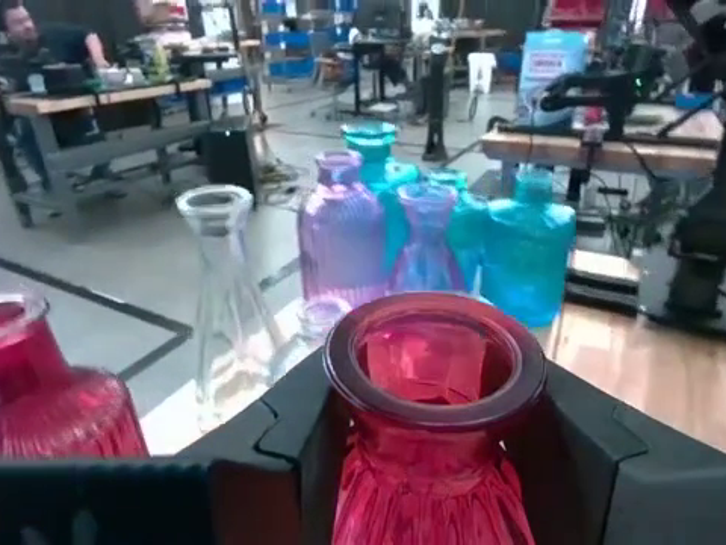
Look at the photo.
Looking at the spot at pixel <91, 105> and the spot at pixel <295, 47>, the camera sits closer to the spot at pixel <91, 105>.
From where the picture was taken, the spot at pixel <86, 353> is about 2.06 meters away.
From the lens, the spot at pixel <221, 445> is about 0.06 meters away.
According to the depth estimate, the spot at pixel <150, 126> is 3.57 meters from the camera.
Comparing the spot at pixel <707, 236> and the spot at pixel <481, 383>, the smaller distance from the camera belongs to the spot at pixel <481, 383>.
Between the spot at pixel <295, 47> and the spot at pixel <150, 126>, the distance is 3.41 meters.
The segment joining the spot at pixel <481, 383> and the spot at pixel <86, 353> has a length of 2.30 meters.
